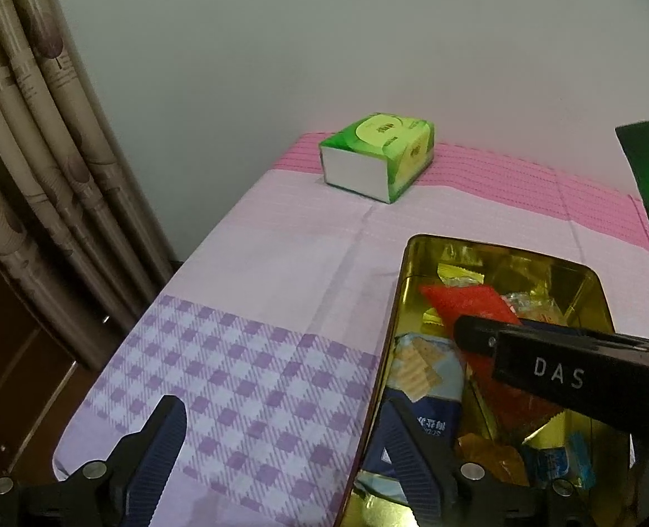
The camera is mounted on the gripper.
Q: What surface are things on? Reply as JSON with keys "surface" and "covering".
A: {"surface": "table", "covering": "checked cloth"}
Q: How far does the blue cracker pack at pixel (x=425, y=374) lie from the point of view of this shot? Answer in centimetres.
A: 21.4
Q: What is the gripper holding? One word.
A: Nothing
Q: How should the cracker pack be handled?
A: Grip gently to avoid crushing it.
